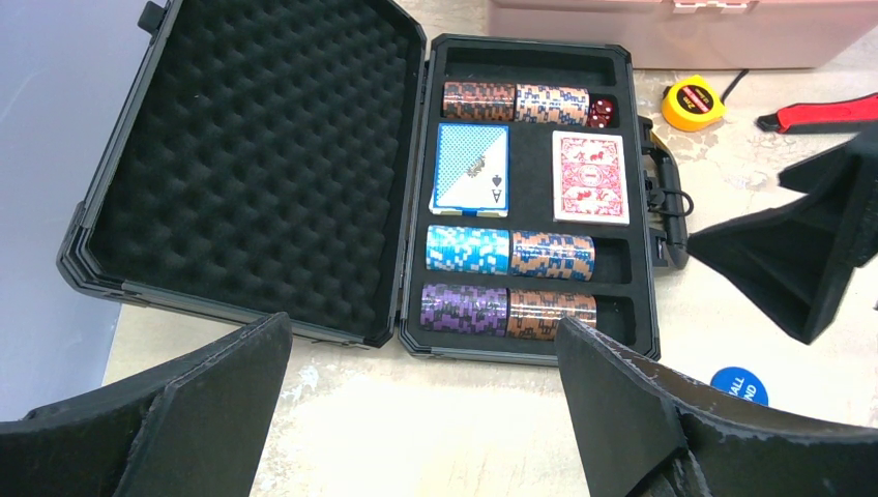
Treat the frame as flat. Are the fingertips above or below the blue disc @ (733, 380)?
Above
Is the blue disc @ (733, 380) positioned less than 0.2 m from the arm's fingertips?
Nope
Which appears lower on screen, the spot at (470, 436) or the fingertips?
The spot at (470, 436)
